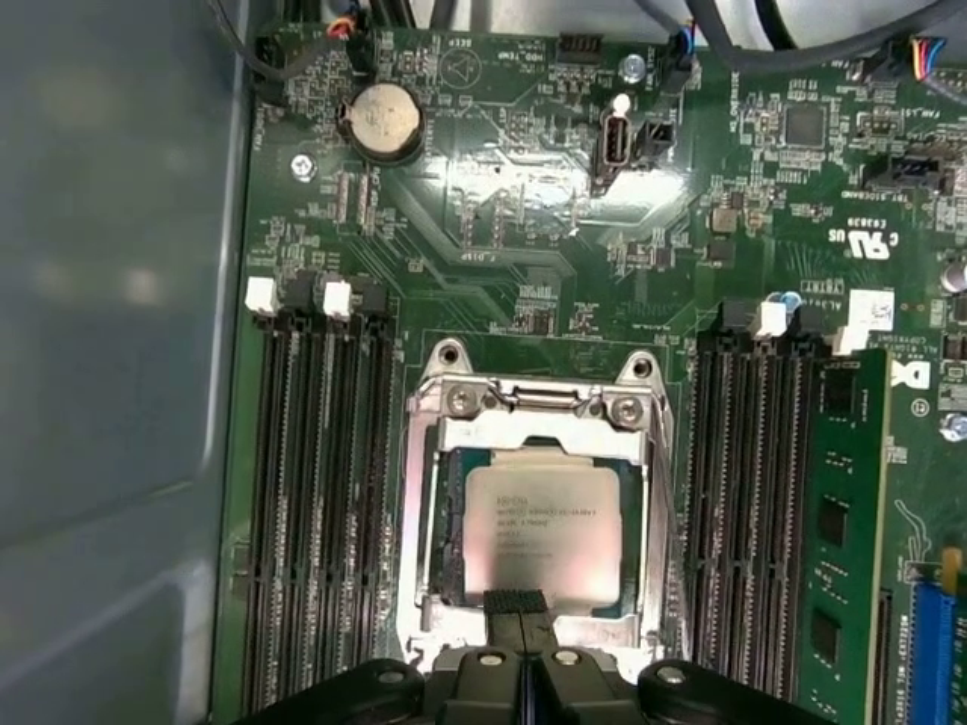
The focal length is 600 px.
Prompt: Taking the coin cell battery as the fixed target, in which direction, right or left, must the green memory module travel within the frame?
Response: left

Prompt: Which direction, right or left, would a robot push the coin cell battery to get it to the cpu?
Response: right

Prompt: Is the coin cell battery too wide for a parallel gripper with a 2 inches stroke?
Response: no

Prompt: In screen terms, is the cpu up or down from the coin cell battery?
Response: down

